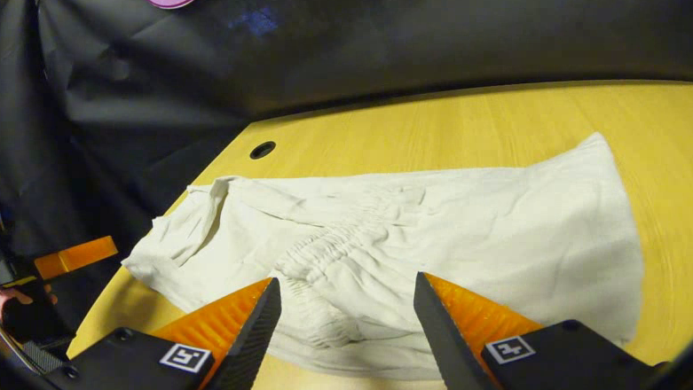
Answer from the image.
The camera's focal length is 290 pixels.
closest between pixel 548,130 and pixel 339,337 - pixel 339,337
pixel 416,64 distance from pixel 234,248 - 0.396 metres
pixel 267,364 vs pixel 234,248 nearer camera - pixel 267,364
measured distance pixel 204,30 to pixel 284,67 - 0.175 metres
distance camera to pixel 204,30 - 0.380 metres
